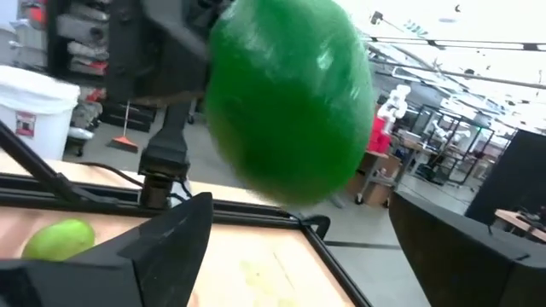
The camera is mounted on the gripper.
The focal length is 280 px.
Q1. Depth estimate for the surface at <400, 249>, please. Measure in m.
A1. 2.77

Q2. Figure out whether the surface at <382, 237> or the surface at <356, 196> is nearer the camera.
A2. surface at <382, 237>

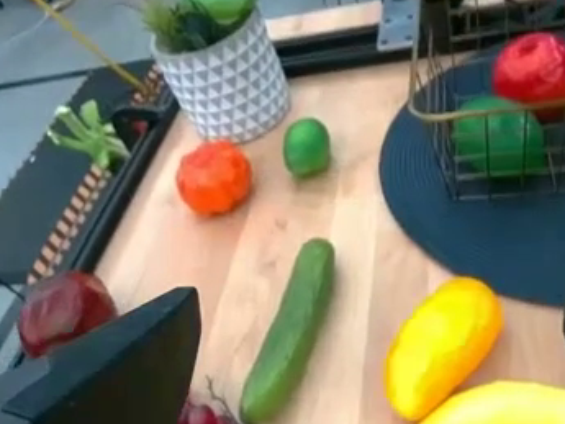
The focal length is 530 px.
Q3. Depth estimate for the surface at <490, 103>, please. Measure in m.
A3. 0.47

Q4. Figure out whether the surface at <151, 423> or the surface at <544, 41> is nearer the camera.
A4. surface at <151, 423>

